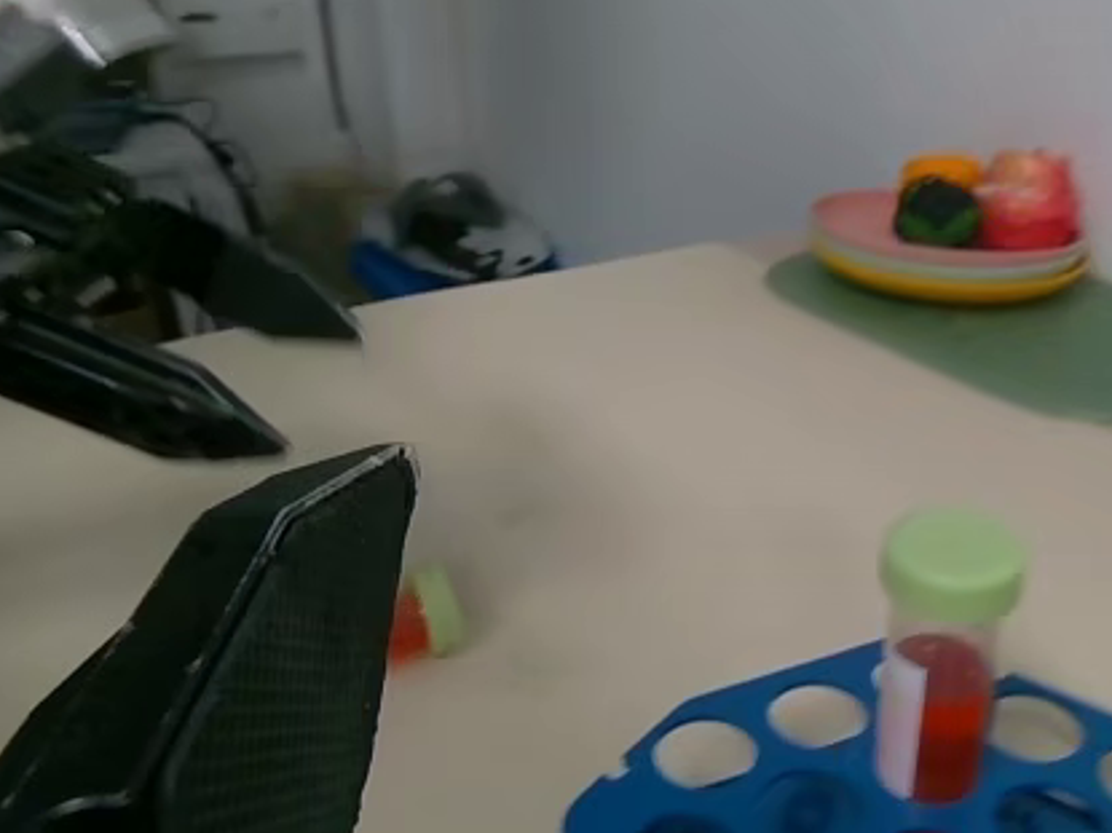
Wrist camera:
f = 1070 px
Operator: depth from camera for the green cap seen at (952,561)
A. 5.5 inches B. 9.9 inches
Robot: B. 9.9 inches
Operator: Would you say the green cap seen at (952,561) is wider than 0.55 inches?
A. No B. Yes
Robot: B. Yes
